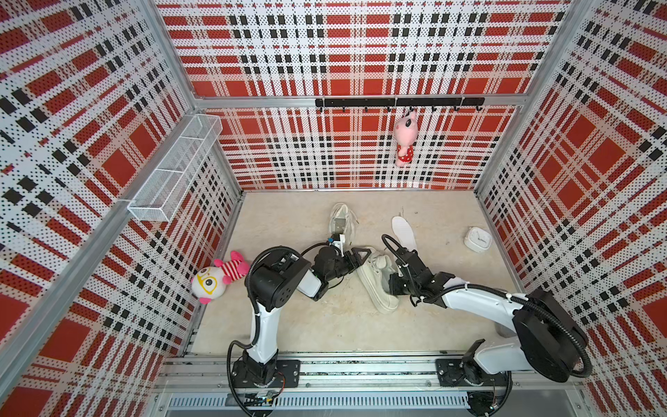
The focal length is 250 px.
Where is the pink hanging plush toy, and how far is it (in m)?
(406, 128), 0.917 m
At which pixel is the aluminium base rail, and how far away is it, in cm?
(323, 385), 74.0 cm
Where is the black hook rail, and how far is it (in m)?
(366, 102), 0.896 m
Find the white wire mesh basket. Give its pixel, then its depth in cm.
(171, 177), 75.3 cm
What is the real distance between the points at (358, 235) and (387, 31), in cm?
71.9
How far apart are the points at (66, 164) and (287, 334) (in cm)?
69.2
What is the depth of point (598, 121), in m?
0.676
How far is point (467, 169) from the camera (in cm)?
118.6
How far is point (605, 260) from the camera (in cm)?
66.3
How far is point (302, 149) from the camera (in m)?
1.111
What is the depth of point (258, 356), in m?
0.622
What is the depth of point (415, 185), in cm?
126.8
